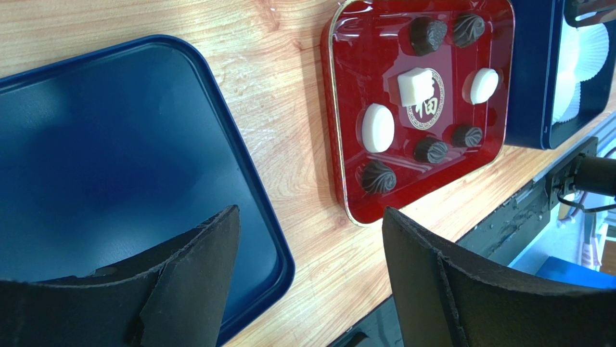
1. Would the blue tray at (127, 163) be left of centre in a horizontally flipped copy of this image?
No
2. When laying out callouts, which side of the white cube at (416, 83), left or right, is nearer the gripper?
Left
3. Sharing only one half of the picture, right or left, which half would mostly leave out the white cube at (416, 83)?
Left
